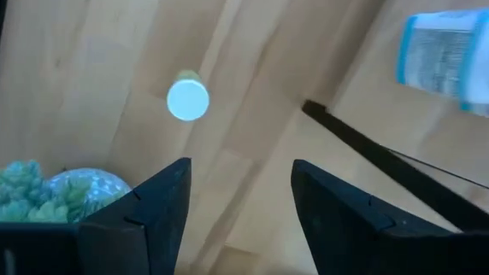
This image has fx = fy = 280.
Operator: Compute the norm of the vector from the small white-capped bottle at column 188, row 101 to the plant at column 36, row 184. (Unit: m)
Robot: It's about 0.108 meters.
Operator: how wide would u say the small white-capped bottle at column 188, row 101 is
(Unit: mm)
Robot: I'd say 27 millimeters.
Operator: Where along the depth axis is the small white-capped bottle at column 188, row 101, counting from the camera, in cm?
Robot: About 17.7 centimeters.
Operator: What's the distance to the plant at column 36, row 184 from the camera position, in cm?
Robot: 17.0 centimeters, roughly.
